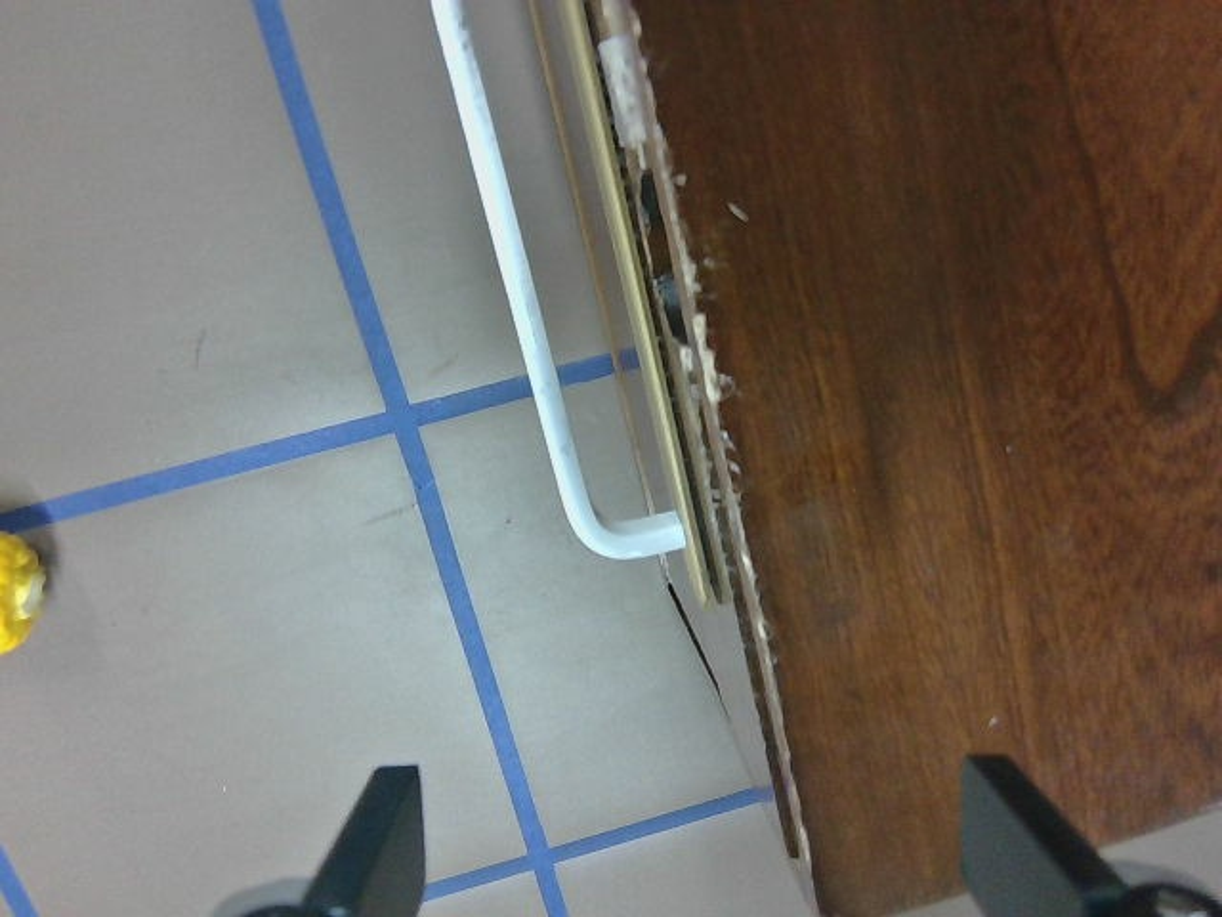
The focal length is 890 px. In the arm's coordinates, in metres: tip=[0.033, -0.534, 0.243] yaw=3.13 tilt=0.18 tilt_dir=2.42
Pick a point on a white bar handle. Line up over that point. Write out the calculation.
White bar handle: pixel (646, 535)
Where the gripper would land: (572, 465)
Error right in the image: about 0.009 m
Error up in the image: about 0.016 m (measured in the arm's xy plane; from this camera angle, the point appears below the landing spot)
Image right, in the arm's axes = (cos(yaw), sin(yaw)) = (cos(3.13), sin(3.13)) = (-1.000, 0.012)
Image up, in the arm's axes = (-sin(yaw), cos(yaw)) = (-0.012, -1.000)
Move = error right * image right + error up * image up = 0.009 * (-1.000, 0.012) + 0.016 * (-0.012, -1.000) = (-0.009, -0.016) m
Target = tip + move = (0.033, -0.534) + (-0.009, -0.016) = (0.024, -0.550) m
Distance to move = sqrt((-0.009)^2 + (-0.016)^2) = 0.018 m
Lined up to begin with (within 0.02 m)? 0.018 < 0.02, so yes
